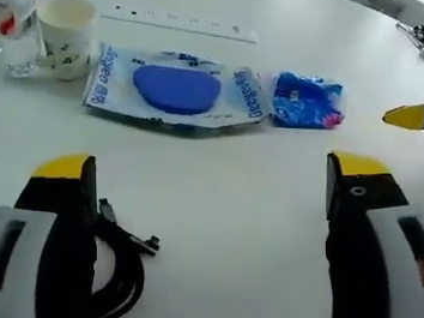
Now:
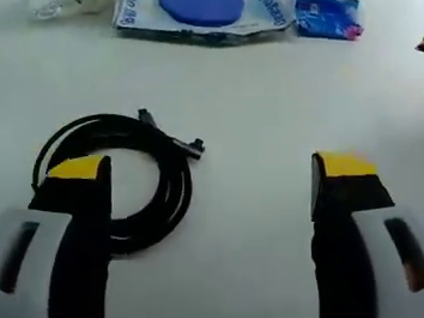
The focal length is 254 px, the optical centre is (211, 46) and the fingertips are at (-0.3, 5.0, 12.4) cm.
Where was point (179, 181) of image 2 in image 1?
[132, 276]
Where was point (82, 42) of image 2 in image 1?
[50, 115]
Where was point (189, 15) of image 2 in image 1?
[162, 99]
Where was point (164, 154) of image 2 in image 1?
[120, 248]
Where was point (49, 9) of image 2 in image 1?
[25, 67]
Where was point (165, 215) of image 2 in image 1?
[118, 302]
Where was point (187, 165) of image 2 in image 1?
[141, 261]
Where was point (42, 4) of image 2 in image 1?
[17, 61]
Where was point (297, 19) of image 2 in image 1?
[274, 110]
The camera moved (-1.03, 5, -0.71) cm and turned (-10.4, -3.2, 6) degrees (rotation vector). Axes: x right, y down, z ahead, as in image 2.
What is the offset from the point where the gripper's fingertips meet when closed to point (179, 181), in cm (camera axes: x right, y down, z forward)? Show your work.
Match in image 1: (132, 276)
Lens distortion: too large to triangulate
Depth by eye ~ 15.4 cm
Right of the camera ~ -2.1 cm
Down from the camera ~ 9.2 cm
From the fingertips = (right, down, depth) - fingertips = (-2.1, 9.2, 15.4) - (-0.3, 5.0, 12.4) = (-1.8, 4.2, 3.0) cm
Between the fingers? no
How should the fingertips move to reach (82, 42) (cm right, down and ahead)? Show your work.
Match in image 1: (50, 115)
Lens distortion: too large to triangulate
Depth by eye ~ 25.0 cm
Right of the camera ~ -14.1 cm
Down from the camera ~ -0.4 cm
From the fingertips = (right, down, depth) - fingertips = (-14.1, -0.4, 25.0) - (-0.3, 5.0, 12.4) = (-13.8, -5.4, 12.6) cm
Between the fingers? no
